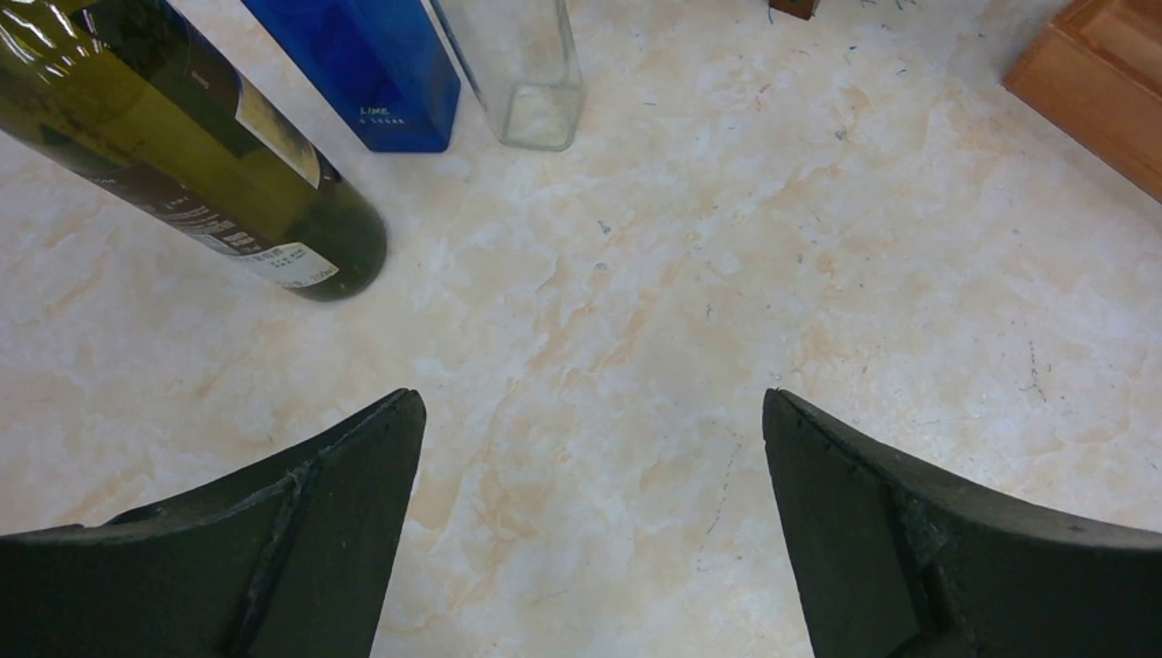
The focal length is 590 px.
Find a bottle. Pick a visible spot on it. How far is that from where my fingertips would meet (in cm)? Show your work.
Where the fingertips would meet: pixel (590, 406), depth ~ 14.9 cm
Bottle: pixel (126, 99), depth ~ 20.9 cm
Forward = object depth - fingertip depth = 20.9 - 14.9 = 6.0 cm
Right of the fingertips ~ -16.6 cm
Down from the fingertips ~ -10.1 cm
Distance = sqrt(forward**2 + right**2 + down**2) = sqrt(6.0**2 + (-16.6)**2 + (-10.1)**2) = 20.3 cm
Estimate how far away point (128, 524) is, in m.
0.070
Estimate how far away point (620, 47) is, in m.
0.398
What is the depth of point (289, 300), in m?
0.379
